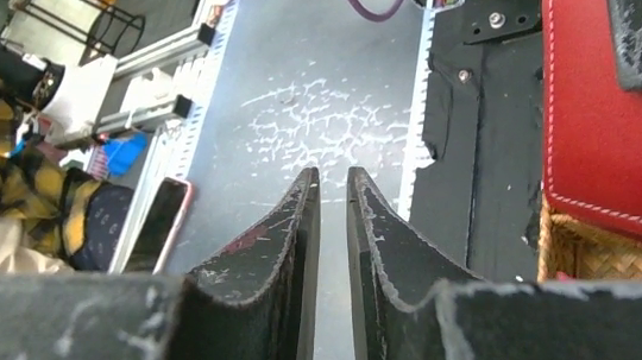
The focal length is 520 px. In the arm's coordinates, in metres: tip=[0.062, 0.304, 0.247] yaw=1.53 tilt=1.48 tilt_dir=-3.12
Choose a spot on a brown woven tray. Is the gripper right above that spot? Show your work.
Brown woven tray: pixel (586, 252)
Where the gripper would land: (584, 315)
Error right in the picture ≈ 0.012 m
Error up in the picture ≈ 0.036 m
Picture right, in the arm's axes = (cos(yaw), sin(yaw)) = (cos(1.53), sin(1.53)) = (0.041, 0.999)
Picture up, in the arm's axes = (-sin(yaw), cos(yaw)) = (-0.999, 0.041)
Move = error right * picture right + error up * picture up = 0.012 * (0.041, 0.999) + 0.036 * (-0.999, 0.041) = (-0.035, 0.013) m
New position = tip + move = (0.062, 0.304) + (-0.035, 0.013) = (0.027, 0.317) m
Length of the move = sqrt((-0.035)^2 + 0.013^2) = 0.037 m
Lined up (within 0.02 m)? 0.037 >= 0.02, so no
